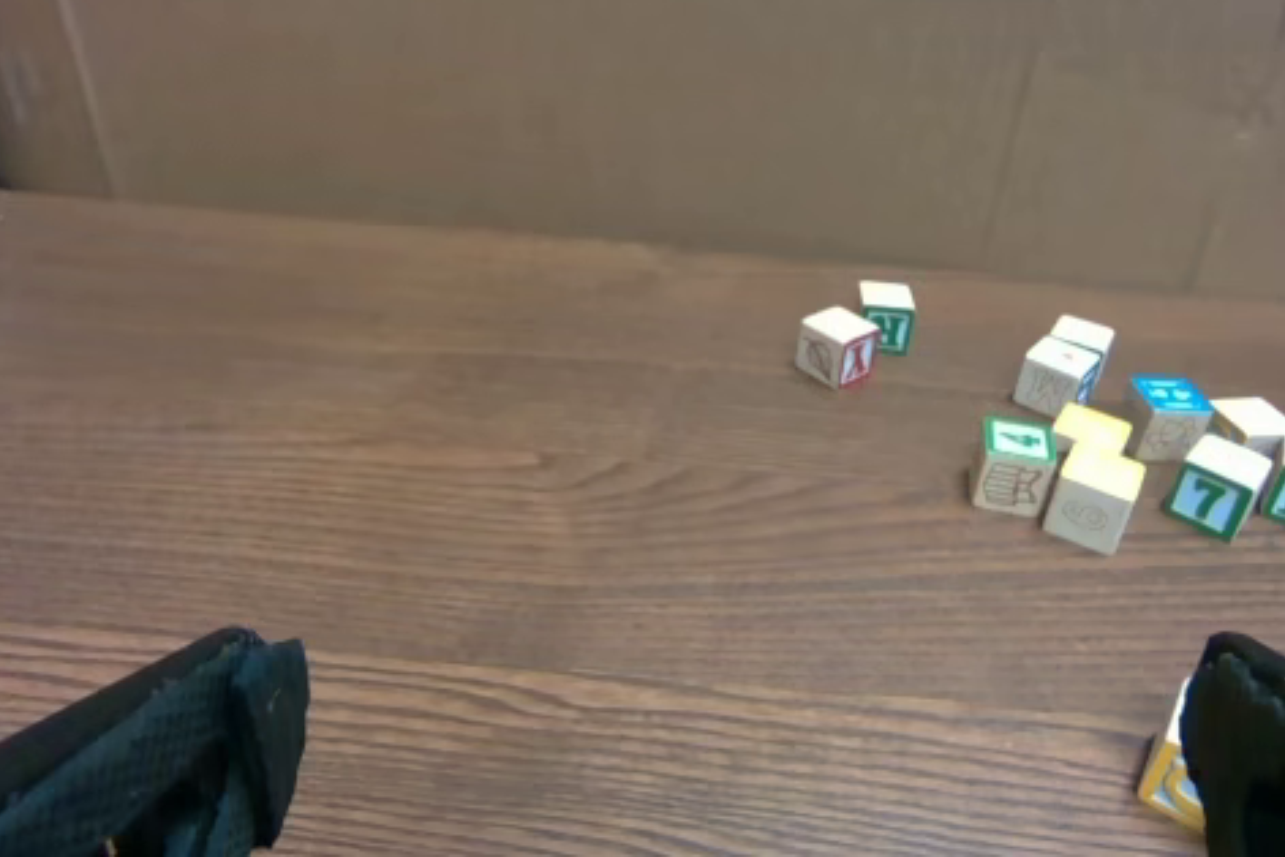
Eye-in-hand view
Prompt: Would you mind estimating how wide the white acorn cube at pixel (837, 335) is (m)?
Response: I'd say 0.040 metres.

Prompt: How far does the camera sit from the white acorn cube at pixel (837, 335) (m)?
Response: Maybe 0.460 metres.

